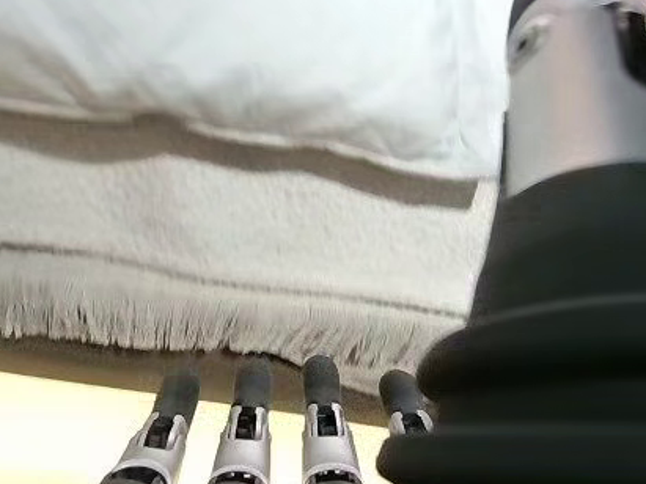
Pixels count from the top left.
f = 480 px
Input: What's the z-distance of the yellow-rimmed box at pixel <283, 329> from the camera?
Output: yellow-rimmed box not visible
Input: Looking at this photo, would you say the fringed bed skirt at pixel <101, 252> is nearer to the camera than pixel <52, 87>? Answer yes or no.
Output: no
Input: Please verify whether the lens is less than 24 inches from pixel <41, 109>. Answer yes or no.
Output: yes
